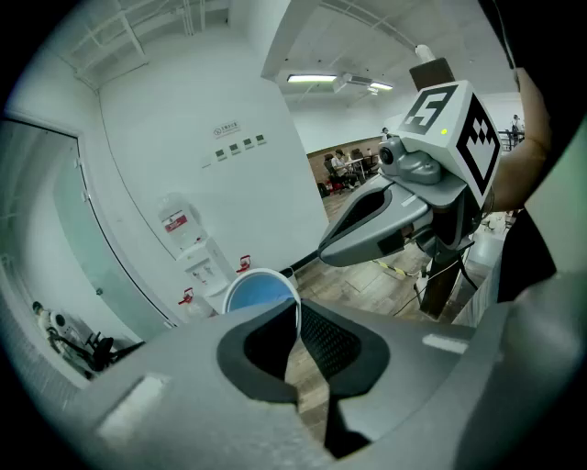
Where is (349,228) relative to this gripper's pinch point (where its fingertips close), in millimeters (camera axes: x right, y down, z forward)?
(39, -57, 8)

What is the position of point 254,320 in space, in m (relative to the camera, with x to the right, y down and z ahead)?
(-0.024, 0.050, 0.069)

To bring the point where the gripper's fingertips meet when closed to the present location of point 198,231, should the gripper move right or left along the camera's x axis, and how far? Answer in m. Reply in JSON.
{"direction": "left", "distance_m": 0.826}

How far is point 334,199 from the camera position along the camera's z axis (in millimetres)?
3790

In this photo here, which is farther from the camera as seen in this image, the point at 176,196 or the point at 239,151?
the point at 239,151

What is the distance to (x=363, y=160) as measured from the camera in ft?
14.728

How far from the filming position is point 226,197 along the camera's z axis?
1172 millimetres

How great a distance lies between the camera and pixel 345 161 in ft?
11.999

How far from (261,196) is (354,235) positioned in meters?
1.298

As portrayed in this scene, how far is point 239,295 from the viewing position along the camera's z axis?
12.4cm

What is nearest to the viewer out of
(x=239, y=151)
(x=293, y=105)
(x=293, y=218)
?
(x=239, y=151)

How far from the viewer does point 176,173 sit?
0.941 m

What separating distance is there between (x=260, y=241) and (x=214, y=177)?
762 mm

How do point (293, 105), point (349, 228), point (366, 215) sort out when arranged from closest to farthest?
point (349, 228) → point (366, 215) → point (293, 105)

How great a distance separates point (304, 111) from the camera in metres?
3.439

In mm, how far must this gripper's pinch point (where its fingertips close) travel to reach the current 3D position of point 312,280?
1402

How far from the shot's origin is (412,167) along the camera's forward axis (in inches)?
3.24

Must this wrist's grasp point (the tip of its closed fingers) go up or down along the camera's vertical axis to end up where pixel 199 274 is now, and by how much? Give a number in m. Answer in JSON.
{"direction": "down", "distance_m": 0.307}

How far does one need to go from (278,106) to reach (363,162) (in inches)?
176.74

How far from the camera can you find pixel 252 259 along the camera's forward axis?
1.399 metres

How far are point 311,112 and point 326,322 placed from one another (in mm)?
5139

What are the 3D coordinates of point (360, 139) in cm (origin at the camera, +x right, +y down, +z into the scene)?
(246.2, -355.8, 448.2)

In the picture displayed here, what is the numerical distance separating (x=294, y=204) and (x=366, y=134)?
5.338 metres

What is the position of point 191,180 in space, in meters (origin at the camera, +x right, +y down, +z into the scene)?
(-0.937, -0.461, 1.012)

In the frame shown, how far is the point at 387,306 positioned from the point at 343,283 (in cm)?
44.9

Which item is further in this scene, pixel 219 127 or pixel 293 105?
pixel 293 105

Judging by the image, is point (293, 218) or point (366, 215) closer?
point (366, 215)
